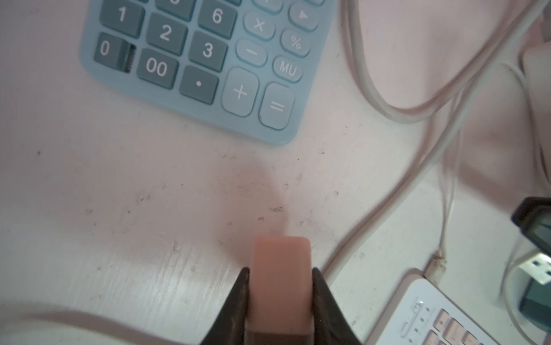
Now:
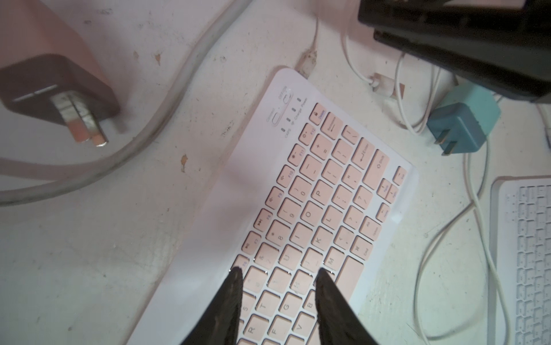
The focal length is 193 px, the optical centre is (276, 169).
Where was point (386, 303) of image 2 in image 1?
out of view
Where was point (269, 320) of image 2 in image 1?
out of view
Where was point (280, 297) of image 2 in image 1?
out of view
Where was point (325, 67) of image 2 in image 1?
[454, 268]
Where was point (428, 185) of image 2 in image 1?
out of view
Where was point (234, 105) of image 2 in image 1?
[364, 303]
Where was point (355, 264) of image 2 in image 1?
out of view
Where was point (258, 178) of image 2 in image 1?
out of view
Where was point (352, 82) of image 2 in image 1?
[478, 284]
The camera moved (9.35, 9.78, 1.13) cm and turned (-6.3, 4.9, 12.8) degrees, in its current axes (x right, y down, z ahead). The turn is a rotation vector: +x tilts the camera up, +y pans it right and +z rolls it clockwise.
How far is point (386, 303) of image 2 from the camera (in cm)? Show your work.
In image 1: out of view, so can't triangulate
Depth by eye: about 16.9 cm
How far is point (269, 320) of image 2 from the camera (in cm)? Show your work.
In image 1: out of view, so can't triangulate
Depth by eye: about 14.0 cm
